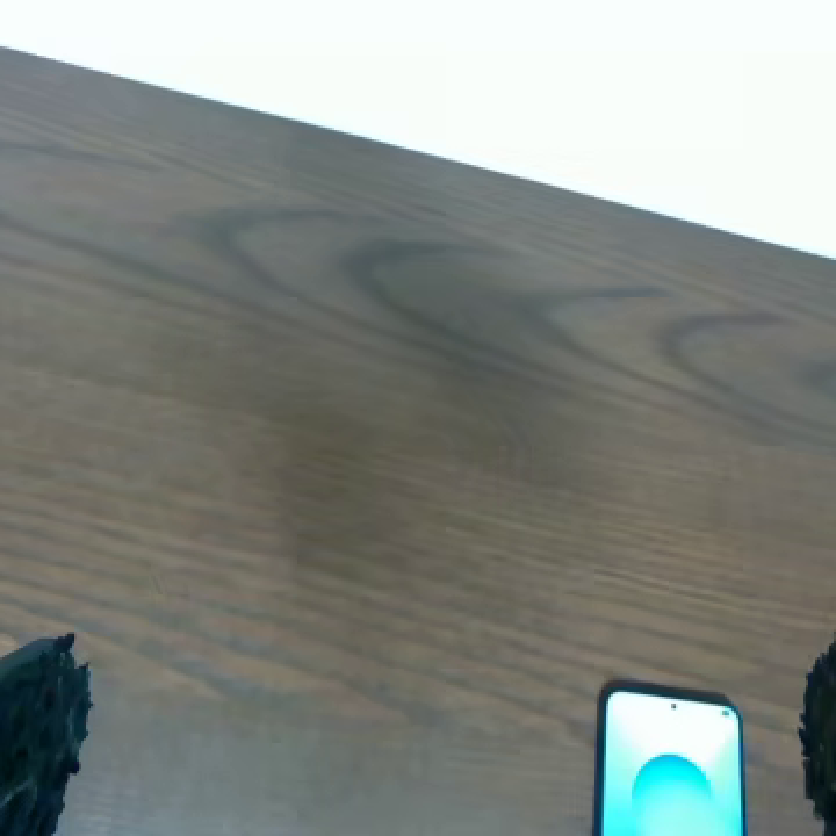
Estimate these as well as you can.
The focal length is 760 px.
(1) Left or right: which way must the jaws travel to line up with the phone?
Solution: Right.
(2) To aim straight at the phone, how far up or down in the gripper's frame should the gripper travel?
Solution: 23.8 cm down.
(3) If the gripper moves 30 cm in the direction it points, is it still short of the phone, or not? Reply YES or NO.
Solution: NO.
